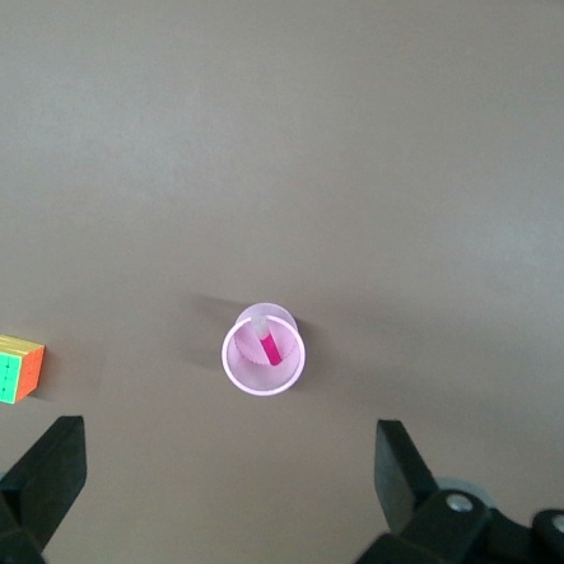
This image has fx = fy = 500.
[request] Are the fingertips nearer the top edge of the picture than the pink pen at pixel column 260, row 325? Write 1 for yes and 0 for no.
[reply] 0
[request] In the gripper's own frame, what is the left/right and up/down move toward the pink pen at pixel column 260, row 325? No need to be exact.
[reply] right 1 centimeter / down 4 centimeters
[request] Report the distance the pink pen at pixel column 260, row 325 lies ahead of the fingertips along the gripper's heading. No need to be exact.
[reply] 39 centimeters
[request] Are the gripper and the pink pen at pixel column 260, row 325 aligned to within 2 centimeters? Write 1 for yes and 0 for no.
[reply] 0
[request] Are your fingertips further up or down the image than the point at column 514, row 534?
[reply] up
